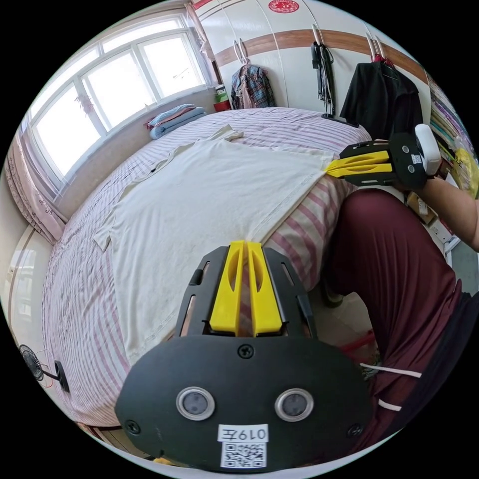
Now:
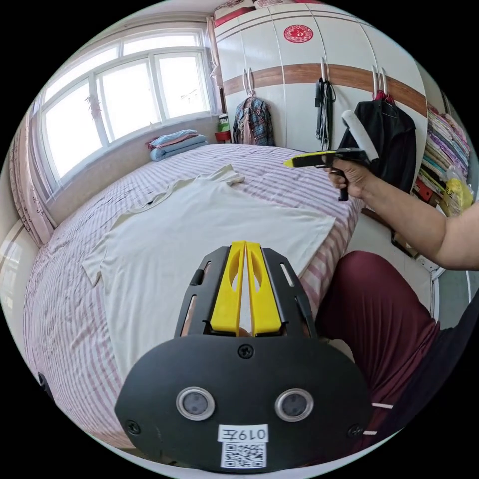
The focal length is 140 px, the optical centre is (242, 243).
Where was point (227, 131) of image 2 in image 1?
[226, 101]
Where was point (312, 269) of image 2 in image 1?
[313, 197]
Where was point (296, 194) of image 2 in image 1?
[295, 140]
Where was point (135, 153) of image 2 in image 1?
[135, 136]
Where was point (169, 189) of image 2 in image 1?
[170, 155]
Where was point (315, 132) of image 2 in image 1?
[317, 93]
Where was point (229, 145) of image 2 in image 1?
[228, 112]
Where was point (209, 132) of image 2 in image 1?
[208, 104]
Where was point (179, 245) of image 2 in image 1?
[180, 193]
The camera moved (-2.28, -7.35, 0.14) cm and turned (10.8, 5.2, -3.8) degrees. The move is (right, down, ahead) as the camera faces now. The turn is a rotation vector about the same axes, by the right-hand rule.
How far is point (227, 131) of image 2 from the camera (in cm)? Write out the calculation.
In image 1: (226, 101)
Lens distortion: too large to triangulate
Estimated depth ≈ 163.6 cm
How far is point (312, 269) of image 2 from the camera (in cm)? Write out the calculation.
In image 1: (313, 197)
Lens distortion: too large to triangulate
Estimated depth ≈ 22.5 cm
